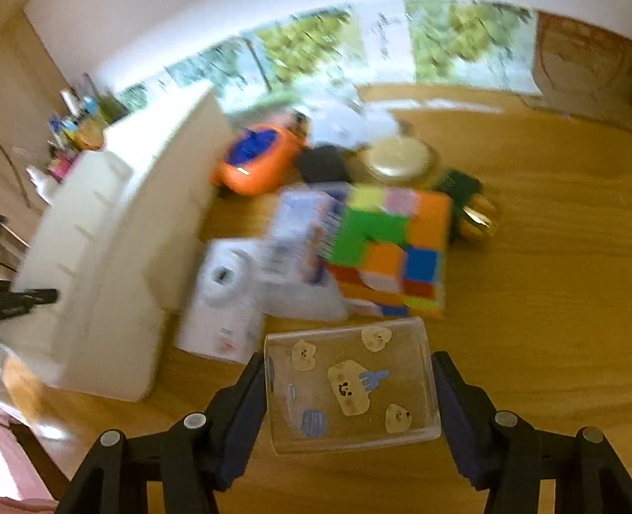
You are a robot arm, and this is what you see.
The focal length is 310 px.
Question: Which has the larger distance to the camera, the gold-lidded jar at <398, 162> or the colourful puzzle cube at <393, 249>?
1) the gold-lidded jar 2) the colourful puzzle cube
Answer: 1) the gold-lidded jar

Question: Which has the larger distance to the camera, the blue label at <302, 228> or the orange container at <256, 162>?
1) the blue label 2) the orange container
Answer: 2) the orange container

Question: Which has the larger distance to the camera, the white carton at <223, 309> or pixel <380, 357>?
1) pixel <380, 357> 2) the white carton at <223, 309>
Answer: 2) the white carton at <223, 309>

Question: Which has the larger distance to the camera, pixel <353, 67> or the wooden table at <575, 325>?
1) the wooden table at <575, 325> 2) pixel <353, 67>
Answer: 2) pixel <353, 67>

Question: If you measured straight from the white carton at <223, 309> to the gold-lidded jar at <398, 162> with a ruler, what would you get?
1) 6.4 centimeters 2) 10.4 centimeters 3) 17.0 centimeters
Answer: 3) 17.0 centimeters

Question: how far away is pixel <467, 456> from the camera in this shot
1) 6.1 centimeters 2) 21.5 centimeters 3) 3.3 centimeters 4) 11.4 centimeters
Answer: 1) 6.1 centimeters

